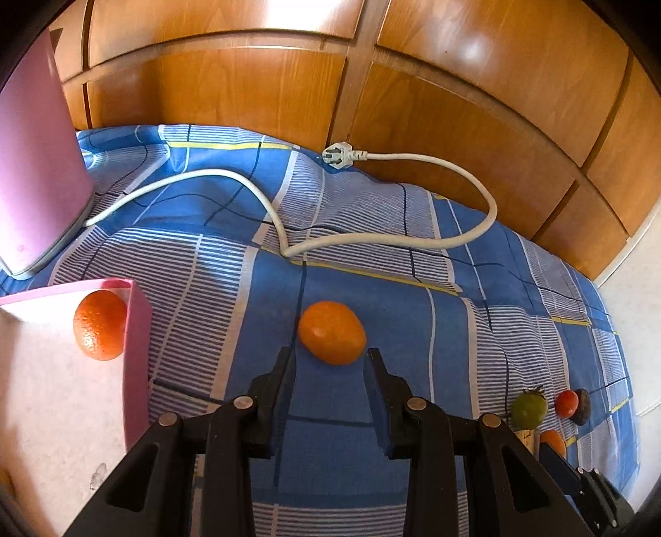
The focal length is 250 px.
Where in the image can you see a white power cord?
(372, 238)

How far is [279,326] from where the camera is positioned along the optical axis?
148 mm

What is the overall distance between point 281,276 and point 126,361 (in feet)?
0.340

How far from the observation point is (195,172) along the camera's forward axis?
0.706ft

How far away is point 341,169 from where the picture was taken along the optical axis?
266 millimetres

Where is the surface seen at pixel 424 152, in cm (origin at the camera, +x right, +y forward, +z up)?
(11.6, 26.1, 16.5)

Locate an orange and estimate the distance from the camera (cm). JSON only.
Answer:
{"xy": [333, 333], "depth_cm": 13.3}

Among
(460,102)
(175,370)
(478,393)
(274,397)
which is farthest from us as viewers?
(460,102)

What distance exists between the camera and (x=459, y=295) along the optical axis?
0.199 meters

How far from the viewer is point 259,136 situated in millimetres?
244

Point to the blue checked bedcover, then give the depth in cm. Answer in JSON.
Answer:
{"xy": [413, 322], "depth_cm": 16.7}

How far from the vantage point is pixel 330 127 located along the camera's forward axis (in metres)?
0.250

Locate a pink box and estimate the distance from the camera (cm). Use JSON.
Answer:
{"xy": [136, 331], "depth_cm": 10.3}

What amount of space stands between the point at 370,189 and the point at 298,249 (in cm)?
13.7

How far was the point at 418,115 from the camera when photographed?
0.735ft

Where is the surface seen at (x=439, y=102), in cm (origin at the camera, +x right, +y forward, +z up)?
(12.5, 20.8, 20.7)

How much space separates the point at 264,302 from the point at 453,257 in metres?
0.186

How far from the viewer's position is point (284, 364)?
10.4 centimetres

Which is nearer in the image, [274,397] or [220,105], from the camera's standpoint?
[274,397]

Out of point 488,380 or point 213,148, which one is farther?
point 213,148
